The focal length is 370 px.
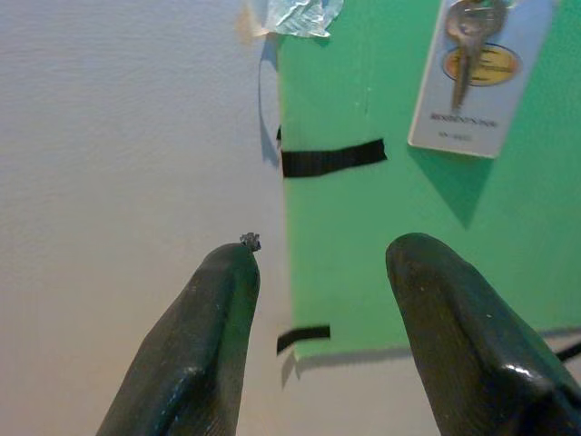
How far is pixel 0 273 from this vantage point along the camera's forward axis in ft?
0.822

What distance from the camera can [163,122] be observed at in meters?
0.203

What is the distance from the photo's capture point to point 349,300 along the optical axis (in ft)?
0.937

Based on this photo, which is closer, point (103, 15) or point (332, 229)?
point (103, 15)

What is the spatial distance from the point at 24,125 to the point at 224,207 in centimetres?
11.6

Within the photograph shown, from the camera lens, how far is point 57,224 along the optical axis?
0.233m

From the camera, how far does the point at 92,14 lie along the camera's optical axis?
0.174m

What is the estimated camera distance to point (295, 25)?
177mm

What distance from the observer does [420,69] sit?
0.191 meters

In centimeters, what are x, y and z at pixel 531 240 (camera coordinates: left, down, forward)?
(-17.6, 1.7, 27.1)

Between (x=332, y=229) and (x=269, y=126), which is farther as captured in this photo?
(x=332, y=229)

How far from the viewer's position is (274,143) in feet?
0.698

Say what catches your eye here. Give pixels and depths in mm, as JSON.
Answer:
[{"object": "silver key", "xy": [469, 37], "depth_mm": 176}]

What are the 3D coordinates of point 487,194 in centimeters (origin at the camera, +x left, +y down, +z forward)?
(-12.8, -1.5, 24.3)

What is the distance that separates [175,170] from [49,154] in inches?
2.74

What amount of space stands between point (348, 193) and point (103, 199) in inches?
5.94

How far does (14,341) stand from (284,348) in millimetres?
212

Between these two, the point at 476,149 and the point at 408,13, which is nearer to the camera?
the point at 408,13
